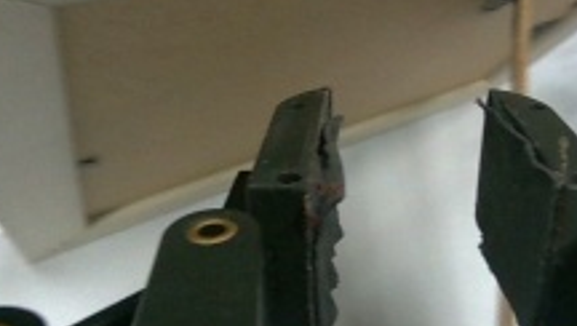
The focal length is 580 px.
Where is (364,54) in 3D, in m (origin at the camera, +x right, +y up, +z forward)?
(0.026, 0.036, 0.190)

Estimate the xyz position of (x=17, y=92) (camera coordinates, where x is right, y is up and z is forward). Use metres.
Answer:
(-0.053, 0.014, 0.119)

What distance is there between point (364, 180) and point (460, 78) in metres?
0.071

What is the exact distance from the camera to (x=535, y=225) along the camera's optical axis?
79 mm

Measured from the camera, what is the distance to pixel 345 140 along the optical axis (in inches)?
11.27

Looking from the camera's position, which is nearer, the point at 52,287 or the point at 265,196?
the point at 265,196

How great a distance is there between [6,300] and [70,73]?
14.1cm

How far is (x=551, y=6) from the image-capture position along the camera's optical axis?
0.709 ft

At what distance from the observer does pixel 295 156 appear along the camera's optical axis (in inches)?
3.36

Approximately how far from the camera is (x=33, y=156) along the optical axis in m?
0.152

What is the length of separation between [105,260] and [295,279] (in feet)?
0.590

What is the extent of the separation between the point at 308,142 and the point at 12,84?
63 mm

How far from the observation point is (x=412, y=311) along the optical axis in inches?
9.44

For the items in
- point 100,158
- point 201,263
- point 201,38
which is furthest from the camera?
point 100,158

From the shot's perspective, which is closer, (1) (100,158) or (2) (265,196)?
(2) (265,196)

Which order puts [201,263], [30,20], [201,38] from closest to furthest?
[201,263], [30,20], [201,38]

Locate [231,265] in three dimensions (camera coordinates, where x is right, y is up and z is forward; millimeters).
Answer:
(-6, -12, 68)

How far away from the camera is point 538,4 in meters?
0.206

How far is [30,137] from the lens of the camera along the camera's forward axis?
142 millimetres

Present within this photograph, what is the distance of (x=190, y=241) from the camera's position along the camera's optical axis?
73 millimetres

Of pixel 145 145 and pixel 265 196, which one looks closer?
pixel 265 196

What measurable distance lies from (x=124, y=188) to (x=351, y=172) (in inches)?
4.34
